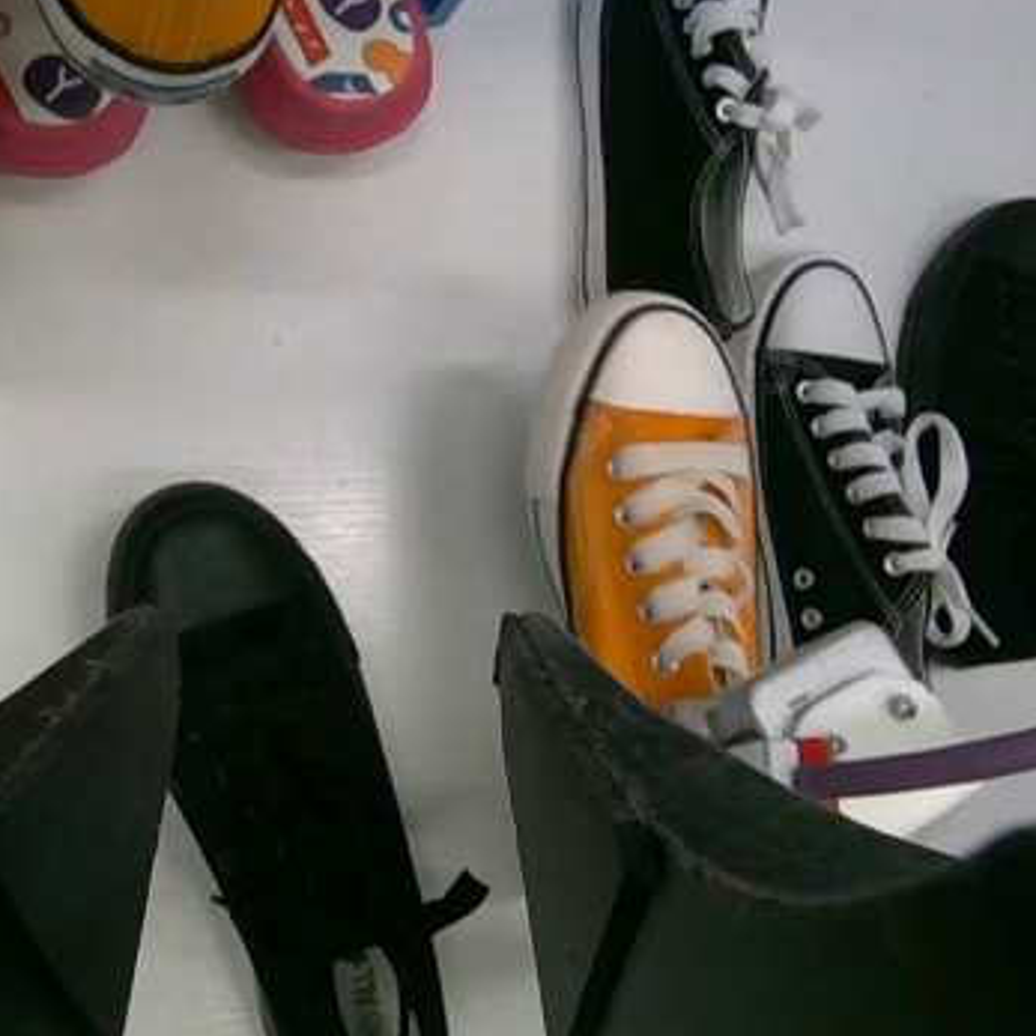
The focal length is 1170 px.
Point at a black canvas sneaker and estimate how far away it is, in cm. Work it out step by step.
Pixel: (688, 114)
Endpoints: (584, 97), (790, 92)
Apparent size = sqrt((790 - 584)^2 + (97 - 92)^2) = 206 px
Actual size ≈ 9.2 cm
Depth = focal length * actual size / apparent size = 1170 * 9.2 / 206 = 52.3 cm
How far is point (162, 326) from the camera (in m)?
0.467
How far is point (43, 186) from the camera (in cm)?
45.9
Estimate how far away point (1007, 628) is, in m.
0.510
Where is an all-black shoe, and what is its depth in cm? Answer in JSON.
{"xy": [992, 353], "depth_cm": 56.0}
